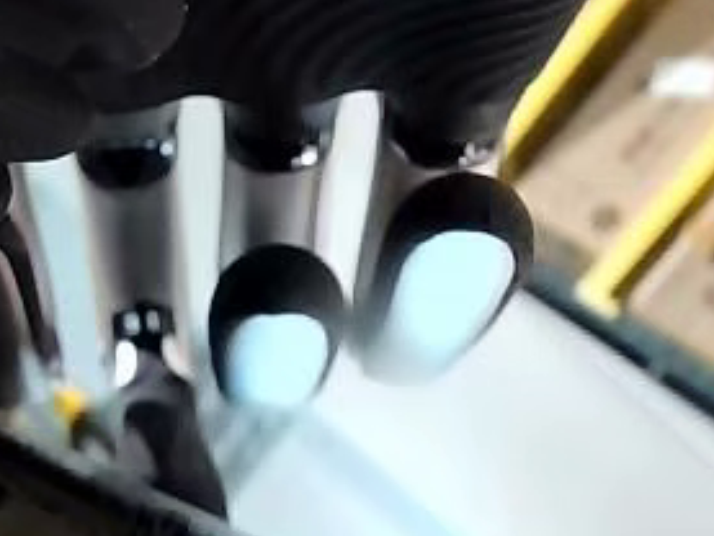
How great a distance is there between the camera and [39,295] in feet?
0.40

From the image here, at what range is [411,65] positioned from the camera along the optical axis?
98 mm

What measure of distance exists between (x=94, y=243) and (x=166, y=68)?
1.54 inches

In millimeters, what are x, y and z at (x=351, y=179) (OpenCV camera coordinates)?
(-1, -14, 130)

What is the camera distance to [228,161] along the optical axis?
0.411 ft

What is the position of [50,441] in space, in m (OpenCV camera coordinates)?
(-0.039, 0.022, 0.094)

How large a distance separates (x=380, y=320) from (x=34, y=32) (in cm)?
8.0

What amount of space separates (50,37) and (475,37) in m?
0.05

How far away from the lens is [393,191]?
4.72 inches

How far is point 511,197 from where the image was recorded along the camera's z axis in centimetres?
11.9

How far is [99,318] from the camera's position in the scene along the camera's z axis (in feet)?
0.40

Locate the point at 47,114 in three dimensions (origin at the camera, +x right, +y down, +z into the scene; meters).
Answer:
(-0.024, -0.012, 0.060)

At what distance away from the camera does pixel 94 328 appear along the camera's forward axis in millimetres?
123

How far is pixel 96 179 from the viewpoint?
0.12m

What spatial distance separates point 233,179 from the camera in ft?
0.41
